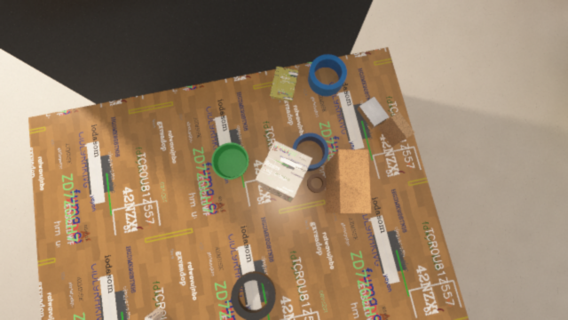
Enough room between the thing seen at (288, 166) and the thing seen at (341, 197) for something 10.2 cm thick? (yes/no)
no

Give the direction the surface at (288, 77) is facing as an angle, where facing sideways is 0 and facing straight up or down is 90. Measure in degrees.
90

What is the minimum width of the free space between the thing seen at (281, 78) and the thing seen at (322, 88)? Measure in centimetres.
3.1

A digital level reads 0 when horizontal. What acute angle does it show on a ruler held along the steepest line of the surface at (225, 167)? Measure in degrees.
1

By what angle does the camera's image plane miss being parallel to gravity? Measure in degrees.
80

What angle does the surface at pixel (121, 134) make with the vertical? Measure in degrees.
90

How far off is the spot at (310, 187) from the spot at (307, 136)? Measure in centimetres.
13.5

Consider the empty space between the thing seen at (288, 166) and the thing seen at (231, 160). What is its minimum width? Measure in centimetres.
6.2

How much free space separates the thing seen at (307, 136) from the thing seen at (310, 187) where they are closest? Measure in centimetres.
1.1

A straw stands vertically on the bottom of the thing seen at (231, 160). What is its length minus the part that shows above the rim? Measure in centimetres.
3.1

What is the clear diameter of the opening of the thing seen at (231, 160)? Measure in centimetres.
9.0

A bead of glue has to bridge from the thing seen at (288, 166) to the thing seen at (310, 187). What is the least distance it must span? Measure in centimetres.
1.6

